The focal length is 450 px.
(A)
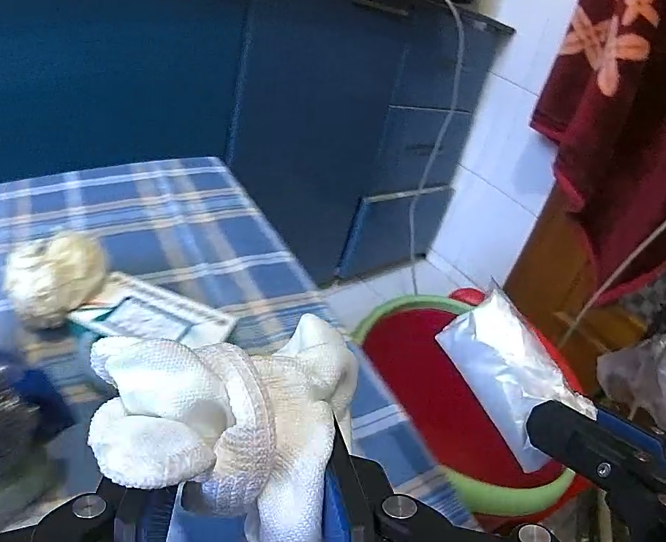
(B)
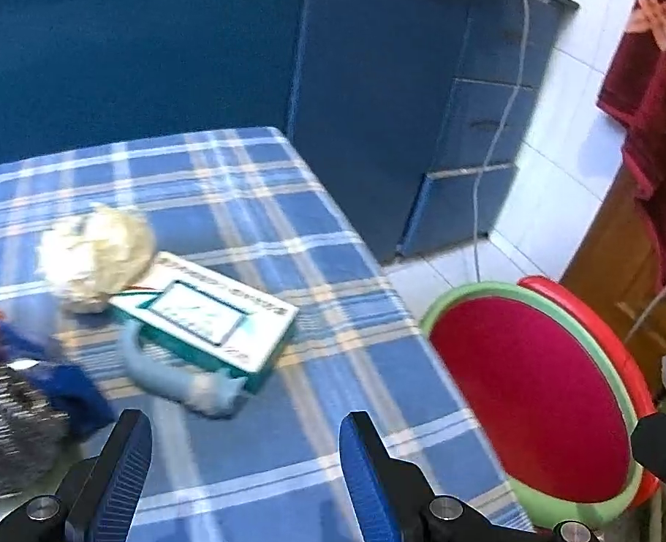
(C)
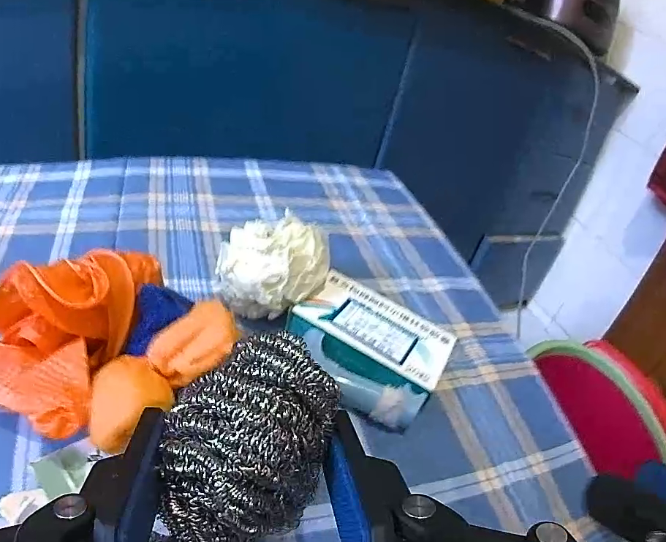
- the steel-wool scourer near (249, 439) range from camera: 0.09 meters.
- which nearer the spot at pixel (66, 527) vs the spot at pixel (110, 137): The spot at pixel (66, 527).
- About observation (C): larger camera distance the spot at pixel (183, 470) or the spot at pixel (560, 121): The spot at pixel (560, 121).
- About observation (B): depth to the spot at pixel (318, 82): 0.69 meters.
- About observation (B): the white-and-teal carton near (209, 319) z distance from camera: 0.22 meters.
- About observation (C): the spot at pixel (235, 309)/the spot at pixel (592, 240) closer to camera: The spot at pixel (235, 309).
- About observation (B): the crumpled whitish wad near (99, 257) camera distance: 0.21 meters.
